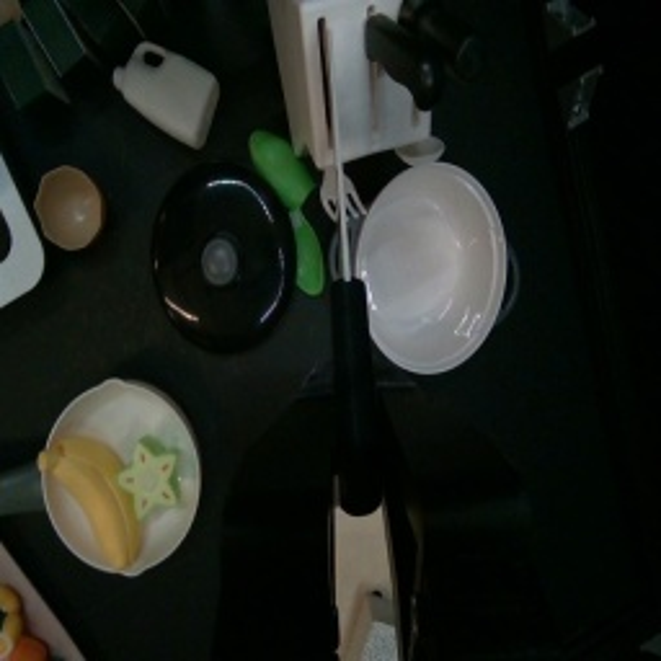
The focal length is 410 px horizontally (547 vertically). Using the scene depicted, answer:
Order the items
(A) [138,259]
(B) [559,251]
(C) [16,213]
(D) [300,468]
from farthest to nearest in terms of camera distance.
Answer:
1. (B) [559,251]
2. (A) [138,259]
3. (C) [16,213]
4. (D) [300,468]

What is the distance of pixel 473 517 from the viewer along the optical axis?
0.071m

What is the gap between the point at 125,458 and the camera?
1.051ft

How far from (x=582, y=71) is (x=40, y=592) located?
530 mm

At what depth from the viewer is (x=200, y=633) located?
356 millimetres

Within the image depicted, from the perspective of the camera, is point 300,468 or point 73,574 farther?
point 73,574

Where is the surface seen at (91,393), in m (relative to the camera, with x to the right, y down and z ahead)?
(-0.178, 0.036, 0.297)

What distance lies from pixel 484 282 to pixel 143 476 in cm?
28.2

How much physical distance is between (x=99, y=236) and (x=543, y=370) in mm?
389

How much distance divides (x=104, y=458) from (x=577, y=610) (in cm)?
46.0

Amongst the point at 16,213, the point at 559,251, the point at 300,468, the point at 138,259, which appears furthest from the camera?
the point at 559,251

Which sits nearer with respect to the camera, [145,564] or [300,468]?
[300,468]

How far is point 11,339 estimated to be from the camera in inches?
12.01

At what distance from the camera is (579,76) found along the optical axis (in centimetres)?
30.6

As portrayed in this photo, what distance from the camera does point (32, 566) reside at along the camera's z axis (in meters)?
0.328

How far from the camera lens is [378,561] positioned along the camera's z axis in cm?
25.5

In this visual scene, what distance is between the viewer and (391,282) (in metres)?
0.340

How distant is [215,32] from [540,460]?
1.304 ft

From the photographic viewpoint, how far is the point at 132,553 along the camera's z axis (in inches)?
12.25

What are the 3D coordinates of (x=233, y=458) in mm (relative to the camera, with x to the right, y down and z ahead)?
(-84, 82, 342)

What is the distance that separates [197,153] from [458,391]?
0.872ft

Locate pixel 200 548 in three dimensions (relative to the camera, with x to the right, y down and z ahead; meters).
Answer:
(-0.114, 0.142, 0.347)

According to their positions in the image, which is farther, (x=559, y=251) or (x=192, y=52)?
(x=559, y=251)
